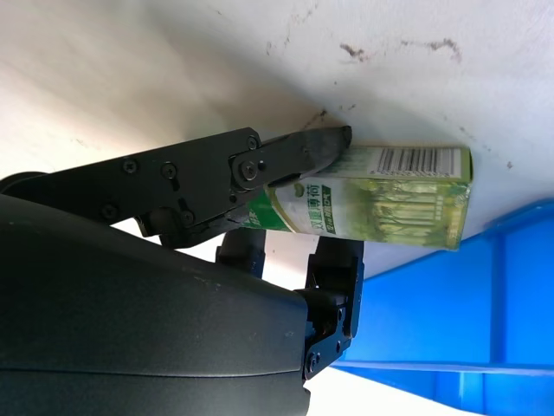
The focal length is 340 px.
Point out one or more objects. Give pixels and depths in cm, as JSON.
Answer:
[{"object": "carton", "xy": [381, 195], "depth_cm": 13.0}]

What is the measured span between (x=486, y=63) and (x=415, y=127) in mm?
33

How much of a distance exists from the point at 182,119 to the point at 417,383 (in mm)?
308

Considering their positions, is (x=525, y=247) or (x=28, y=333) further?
(x=525, y=247)

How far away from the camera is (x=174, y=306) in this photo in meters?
0.063

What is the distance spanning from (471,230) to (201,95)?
157mm

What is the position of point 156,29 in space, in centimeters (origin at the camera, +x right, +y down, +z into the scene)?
(-4.7, -6.5, 12.3)

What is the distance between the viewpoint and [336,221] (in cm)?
14.5

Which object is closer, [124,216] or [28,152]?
[124,216]

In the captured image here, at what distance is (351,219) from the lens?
0.463 feet

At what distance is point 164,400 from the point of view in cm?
6.1

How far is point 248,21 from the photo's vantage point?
111 mm

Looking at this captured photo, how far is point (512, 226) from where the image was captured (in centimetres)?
16.3

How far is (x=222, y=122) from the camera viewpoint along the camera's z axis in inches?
6.18

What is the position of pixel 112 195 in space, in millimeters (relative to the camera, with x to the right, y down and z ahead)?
(-37, -3, 73)

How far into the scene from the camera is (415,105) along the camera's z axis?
12.2 cm

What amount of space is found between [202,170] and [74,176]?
1.13 inches

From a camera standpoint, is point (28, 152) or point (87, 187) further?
point (28, 152)
